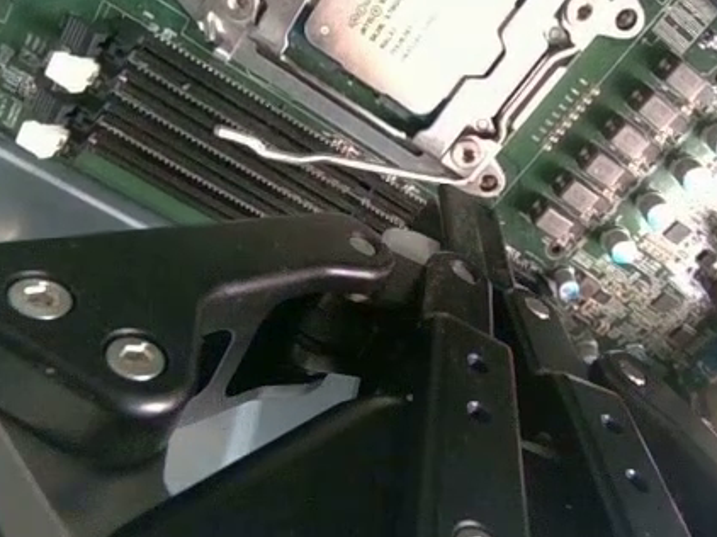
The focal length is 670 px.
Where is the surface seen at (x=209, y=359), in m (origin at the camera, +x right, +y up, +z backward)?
(-0.020, -0.013, -0.095)

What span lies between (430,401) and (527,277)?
136 millimetres

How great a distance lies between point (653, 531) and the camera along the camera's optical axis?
0.073 meters

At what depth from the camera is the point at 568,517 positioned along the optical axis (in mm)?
80

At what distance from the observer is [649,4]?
0.544ft

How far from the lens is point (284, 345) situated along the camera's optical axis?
0.357 feet

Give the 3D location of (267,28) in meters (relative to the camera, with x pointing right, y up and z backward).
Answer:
(-0.022, 0.059, -0.167)

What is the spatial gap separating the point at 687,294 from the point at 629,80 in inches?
3.09

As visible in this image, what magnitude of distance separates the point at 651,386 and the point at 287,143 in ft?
0.383

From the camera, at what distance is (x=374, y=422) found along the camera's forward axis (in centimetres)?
8.3

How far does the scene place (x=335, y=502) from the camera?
7.0 centimetres

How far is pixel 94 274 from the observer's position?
80mm

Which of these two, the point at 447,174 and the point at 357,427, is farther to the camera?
the point at 447,174

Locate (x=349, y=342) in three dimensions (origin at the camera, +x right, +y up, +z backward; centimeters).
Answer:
(-0.1, -1.2, -11.2)

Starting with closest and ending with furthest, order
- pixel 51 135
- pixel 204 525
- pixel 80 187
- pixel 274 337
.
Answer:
pixel 204 525, pixel 274 337, pixel 51 135, pixel 80 187

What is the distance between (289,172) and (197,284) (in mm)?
111

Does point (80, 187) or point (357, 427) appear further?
point (80, 187)

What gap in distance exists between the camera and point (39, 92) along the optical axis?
17.0cm

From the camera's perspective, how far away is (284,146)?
189mm

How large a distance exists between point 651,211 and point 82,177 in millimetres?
163

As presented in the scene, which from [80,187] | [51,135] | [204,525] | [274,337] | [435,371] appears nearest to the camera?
[204,525]

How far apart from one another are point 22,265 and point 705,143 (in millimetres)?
177

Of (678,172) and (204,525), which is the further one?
(678,172)
